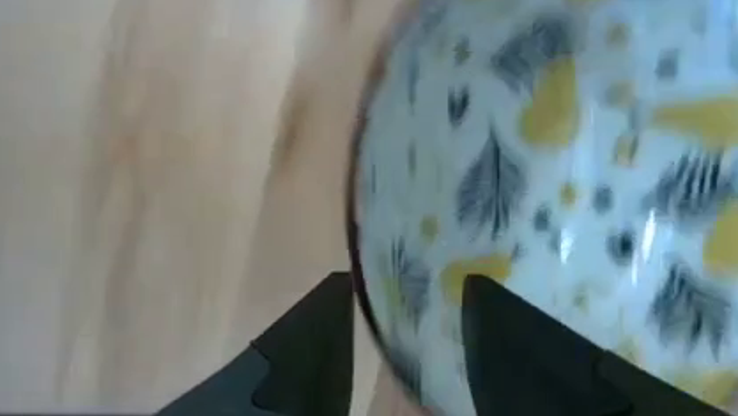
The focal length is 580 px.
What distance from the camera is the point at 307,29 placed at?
13.4cm

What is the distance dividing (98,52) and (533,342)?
0.105 meters

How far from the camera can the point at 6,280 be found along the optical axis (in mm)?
120

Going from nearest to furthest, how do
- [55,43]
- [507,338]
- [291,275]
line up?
1. [507,338]
2. [55,43]
3. [291,275]

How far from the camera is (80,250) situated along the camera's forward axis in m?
0.124

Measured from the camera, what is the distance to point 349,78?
0.138 m

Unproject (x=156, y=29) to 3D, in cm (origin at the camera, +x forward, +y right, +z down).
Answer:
(12.4, -4.6, -3.9)

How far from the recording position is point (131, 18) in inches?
4.82

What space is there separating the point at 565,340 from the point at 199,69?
9.5 cm

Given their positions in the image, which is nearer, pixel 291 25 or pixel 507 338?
pixel 507 338

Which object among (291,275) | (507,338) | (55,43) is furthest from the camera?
(291,275)

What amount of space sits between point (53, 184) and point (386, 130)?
76 millimetres

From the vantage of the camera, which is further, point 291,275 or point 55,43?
point 291,275

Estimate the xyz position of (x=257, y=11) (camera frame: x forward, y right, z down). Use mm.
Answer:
(130, -25, -45)

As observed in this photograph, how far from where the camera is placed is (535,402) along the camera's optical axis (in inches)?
2.90

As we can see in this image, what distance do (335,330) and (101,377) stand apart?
0.076 metres

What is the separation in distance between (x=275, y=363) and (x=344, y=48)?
0.293 ft

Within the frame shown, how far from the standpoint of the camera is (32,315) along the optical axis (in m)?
0.122

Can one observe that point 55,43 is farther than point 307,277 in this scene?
No

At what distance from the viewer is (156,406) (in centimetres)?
13.2

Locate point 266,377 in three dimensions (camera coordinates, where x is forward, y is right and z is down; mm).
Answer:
(65, -12, 19)

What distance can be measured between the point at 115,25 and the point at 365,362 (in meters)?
0.099

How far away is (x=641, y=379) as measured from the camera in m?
0.068
